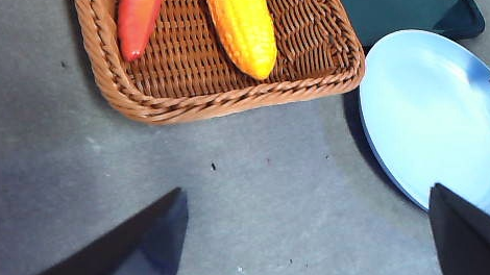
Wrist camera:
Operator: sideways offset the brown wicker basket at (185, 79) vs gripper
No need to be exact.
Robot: 9 centimetres left.
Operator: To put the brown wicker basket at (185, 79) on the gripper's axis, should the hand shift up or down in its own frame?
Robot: Down.
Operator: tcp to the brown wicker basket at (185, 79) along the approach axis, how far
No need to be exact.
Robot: ~23 centimetres.
